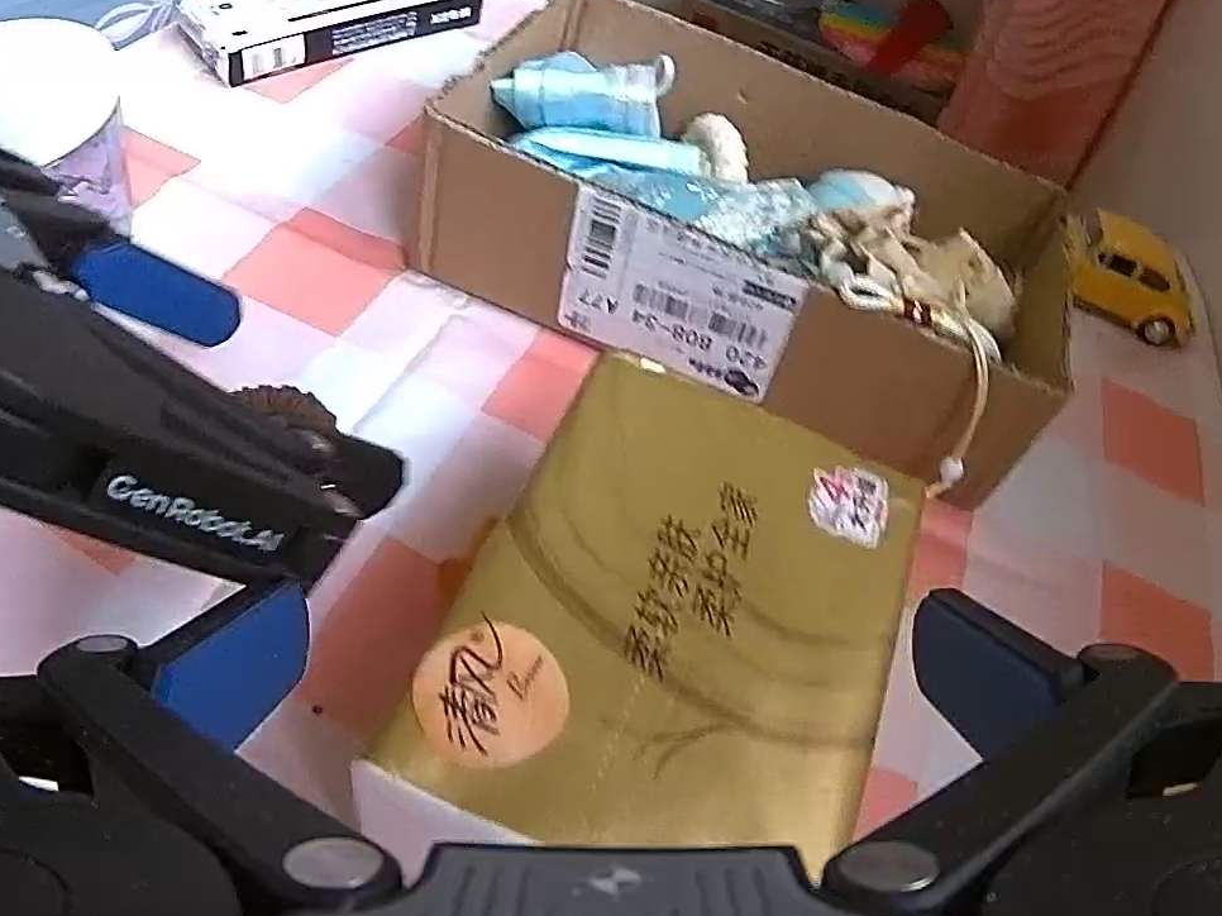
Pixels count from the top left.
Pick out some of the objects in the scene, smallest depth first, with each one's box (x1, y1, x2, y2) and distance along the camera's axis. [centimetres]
1. light blue cloth: [596, 170, 818, 263], 31.5 cm
2. light blue cloth: [491, 51, 674, 139], 32.5 cm
3. light blue cloth: [507, 128, 708, 178], 33.5 cm
4. yellow toy car: [1068, 211, 1195, 347], 40.9 cm

